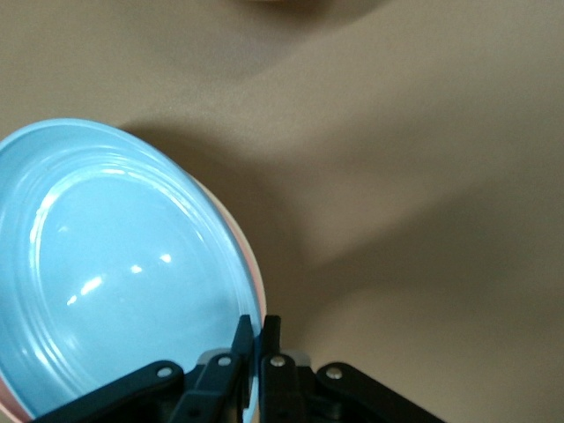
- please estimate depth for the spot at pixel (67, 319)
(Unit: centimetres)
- 17.4 cm, roughly.
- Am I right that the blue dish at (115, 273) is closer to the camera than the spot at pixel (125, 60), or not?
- yes
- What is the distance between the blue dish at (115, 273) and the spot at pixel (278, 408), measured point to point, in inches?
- About 4.6 in apart.
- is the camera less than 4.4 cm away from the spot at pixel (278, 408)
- no
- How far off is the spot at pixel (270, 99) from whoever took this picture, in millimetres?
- Roughly 202 mm.
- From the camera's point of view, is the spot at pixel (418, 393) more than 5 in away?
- yes
